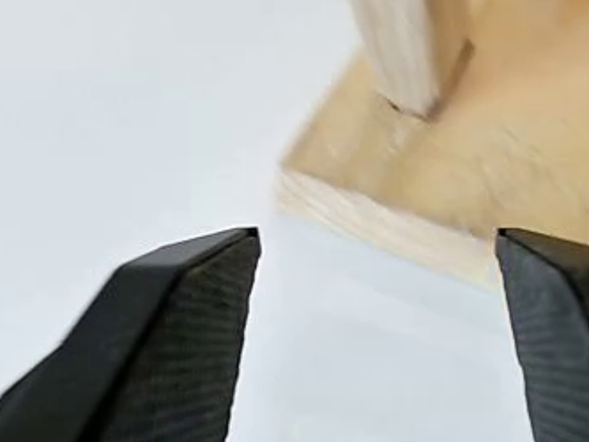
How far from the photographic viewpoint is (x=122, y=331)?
0.066 m

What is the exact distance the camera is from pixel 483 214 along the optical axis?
0.126m

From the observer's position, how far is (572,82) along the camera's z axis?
153mm

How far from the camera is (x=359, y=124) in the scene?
14.4 cm

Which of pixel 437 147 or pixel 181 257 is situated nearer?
pixel 181 257

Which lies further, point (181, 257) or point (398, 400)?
point (398, 400)

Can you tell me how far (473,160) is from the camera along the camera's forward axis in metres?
0.135

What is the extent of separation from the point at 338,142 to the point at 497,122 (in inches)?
1.75

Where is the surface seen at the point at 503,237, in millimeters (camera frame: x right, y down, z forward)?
(39, 3, 95)

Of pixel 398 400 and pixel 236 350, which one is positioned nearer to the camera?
pixel 236 350

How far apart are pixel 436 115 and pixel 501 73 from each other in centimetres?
3.0

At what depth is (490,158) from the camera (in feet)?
0.441

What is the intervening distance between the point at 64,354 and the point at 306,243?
0.089 meters

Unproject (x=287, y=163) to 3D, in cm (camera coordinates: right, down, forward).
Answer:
(-0.2, -1.6, 14.6)

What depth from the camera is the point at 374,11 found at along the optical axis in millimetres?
128

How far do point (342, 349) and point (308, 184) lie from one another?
1.73 inches

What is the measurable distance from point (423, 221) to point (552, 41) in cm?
8.5

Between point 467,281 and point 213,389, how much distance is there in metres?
0.080

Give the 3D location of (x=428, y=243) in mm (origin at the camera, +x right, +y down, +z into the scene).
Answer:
(35, 6, 135)

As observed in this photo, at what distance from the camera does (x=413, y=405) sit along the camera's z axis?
126 mm

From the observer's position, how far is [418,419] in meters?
0.124
